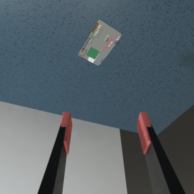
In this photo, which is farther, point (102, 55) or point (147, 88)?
point (147, 88)

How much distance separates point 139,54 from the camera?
0.344 meters

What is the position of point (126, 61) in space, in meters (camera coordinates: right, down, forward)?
(0.066, -0.078, 0.358)

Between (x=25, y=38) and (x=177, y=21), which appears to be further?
(x=25, y=38)

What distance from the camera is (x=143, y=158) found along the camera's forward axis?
6.861ft

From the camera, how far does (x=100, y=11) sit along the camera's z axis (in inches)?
11.21

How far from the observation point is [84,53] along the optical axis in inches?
13.43

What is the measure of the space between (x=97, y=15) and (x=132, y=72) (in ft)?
0.493

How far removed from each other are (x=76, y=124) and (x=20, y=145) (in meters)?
0.266

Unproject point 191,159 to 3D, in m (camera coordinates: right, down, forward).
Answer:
(1.244, 0.825, 2.117)

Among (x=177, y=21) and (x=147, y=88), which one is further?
(x=147, y=88)

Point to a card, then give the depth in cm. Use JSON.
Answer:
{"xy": [99, 42], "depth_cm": 32.5}

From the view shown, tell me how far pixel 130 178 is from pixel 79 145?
2.225 m

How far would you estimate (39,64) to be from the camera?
0.361 m

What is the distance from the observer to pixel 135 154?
2.012 m

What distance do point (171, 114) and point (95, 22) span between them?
1.152ft

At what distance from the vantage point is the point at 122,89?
41.5 centimetres

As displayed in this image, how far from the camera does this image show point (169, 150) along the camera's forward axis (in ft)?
6.361
